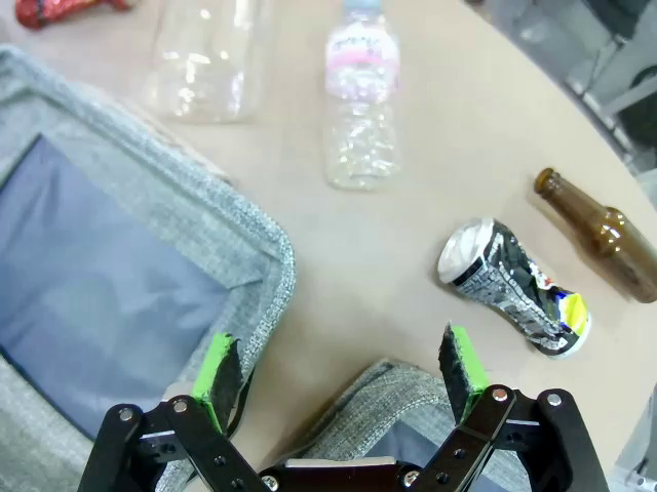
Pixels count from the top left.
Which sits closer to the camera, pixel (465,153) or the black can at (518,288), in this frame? the black can at (518,288)
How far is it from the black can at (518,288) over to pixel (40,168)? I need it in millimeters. 372 millimeters
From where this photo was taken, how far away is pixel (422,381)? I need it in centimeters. 22.0 centimeters
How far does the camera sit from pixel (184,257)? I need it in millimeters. 245 millimeters
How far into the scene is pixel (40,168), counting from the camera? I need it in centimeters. 23.1 centimeters
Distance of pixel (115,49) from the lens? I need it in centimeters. 25.7 centimeters
